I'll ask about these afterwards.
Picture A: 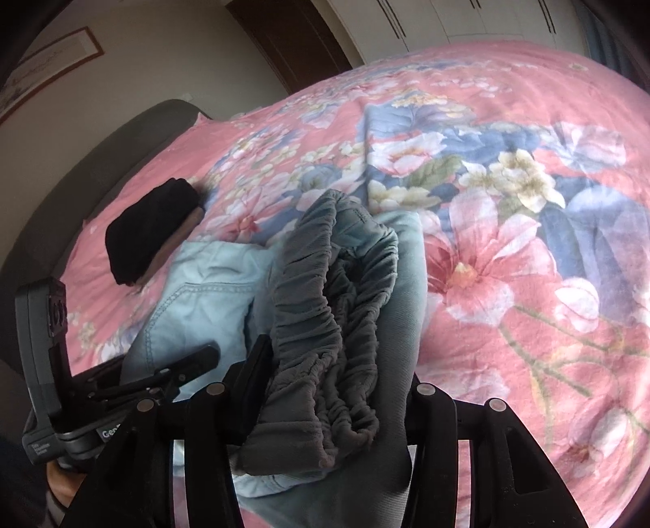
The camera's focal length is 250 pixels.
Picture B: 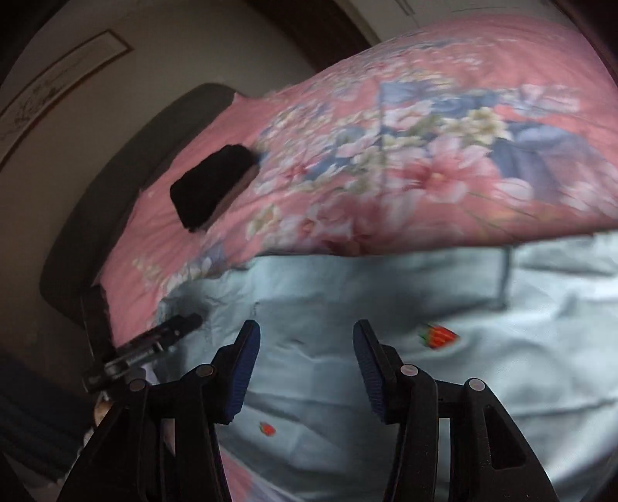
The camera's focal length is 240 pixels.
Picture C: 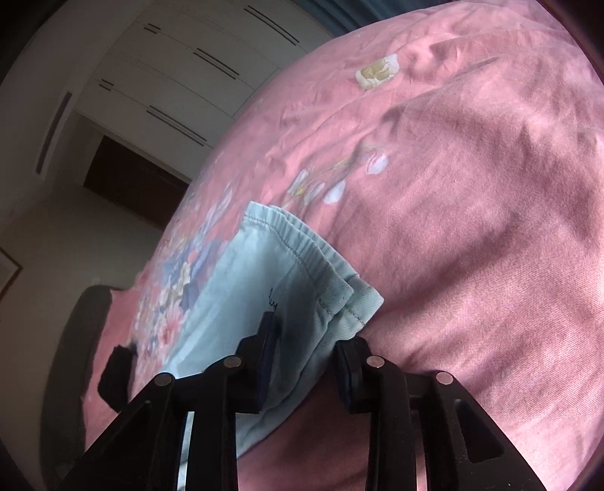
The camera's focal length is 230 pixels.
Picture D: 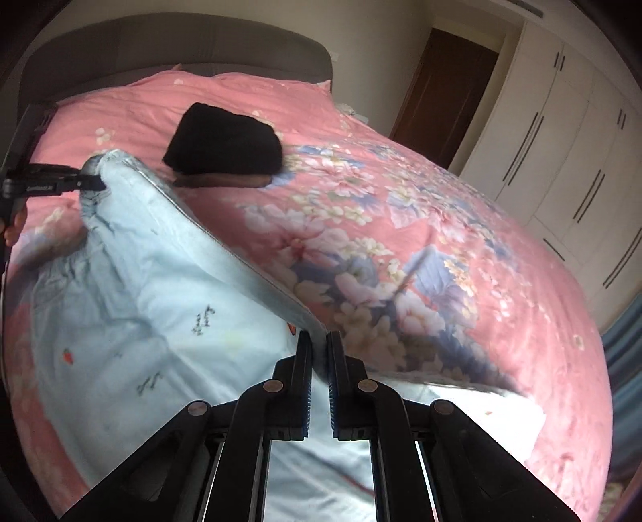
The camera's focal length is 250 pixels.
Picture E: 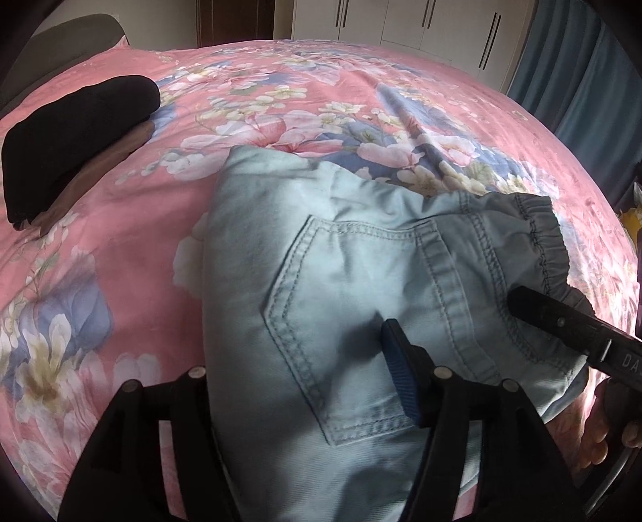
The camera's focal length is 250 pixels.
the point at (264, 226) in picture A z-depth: 26.6 cm.
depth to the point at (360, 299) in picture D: 32.2 cm.
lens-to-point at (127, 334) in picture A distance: 30.7 cm.
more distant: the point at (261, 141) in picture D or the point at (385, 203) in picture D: The point at (385, 203) in picture D.
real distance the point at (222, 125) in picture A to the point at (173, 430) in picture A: 131.1 cm.
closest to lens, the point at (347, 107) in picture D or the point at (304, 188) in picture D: The point at (304, 188) in picture D.
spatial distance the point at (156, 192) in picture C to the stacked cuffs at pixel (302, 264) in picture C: 368.6 cm.
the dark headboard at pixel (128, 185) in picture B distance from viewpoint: 86.2 cm.
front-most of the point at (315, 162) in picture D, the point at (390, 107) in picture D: The point at (315, 162) in picture D.
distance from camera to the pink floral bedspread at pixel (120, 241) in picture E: 13.7 cm.
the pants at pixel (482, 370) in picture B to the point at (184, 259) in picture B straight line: 59.0 cm.
